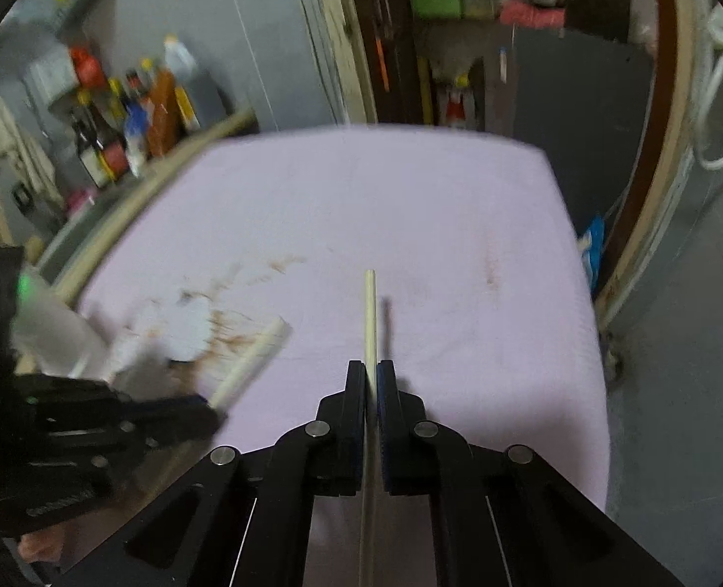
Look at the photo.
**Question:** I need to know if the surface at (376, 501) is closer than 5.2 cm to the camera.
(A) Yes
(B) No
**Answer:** B

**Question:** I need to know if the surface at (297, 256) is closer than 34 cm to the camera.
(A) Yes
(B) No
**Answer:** A

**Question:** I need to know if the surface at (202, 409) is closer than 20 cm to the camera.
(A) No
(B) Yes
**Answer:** B

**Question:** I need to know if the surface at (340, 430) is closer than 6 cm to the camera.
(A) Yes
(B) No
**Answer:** B

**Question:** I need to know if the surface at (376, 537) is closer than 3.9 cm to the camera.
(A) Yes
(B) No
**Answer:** B

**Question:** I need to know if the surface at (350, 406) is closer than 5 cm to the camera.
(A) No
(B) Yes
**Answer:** A

